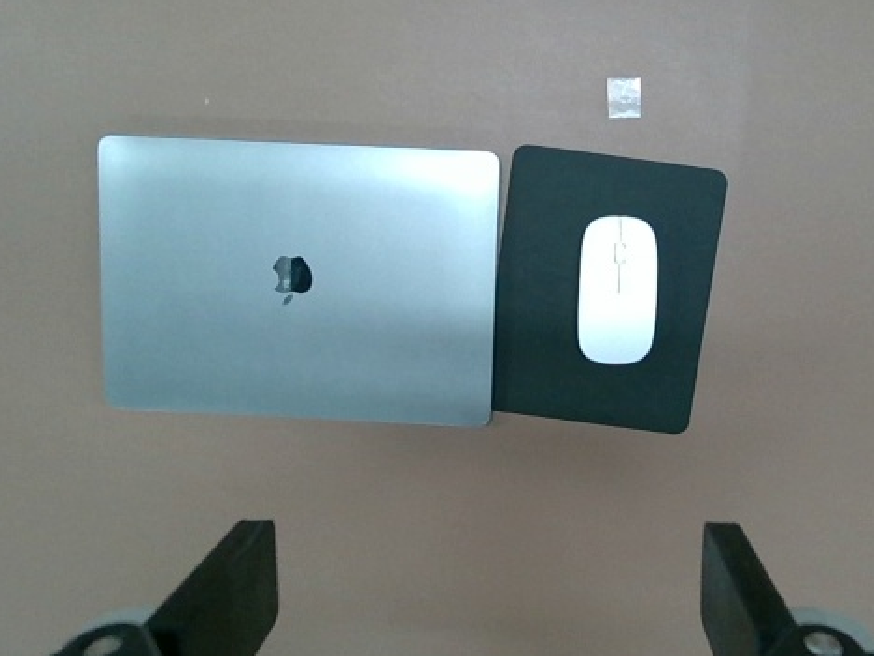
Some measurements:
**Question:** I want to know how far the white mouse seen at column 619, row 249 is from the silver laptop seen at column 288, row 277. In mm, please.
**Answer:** 250 mm

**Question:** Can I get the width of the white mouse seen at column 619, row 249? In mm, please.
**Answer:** 58 mm

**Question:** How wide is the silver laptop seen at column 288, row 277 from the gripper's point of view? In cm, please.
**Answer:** 20.9 cm

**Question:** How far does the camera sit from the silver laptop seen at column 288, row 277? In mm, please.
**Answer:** 546 mm

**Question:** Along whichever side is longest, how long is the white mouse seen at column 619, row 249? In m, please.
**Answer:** 0.114 m

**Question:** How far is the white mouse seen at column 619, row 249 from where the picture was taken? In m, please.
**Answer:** 0.547 m

